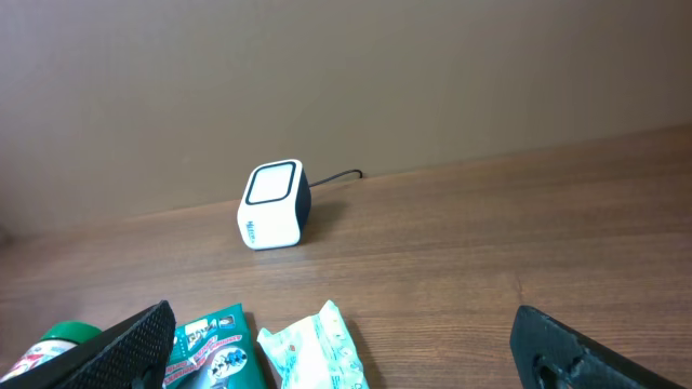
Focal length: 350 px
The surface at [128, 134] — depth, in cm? Approx. 67.1 centimeters
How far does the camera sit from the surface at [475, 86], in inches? Approx. 21.2 inches
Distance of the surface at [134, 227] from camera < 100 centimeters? Yep
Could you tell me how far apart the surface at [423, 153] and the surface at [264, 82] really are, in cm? Approx. 29.3 centimeters
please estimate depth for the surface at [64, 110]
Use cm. Approx. 66.7 centimeters
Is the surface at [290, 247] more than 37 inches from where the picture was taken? Nope
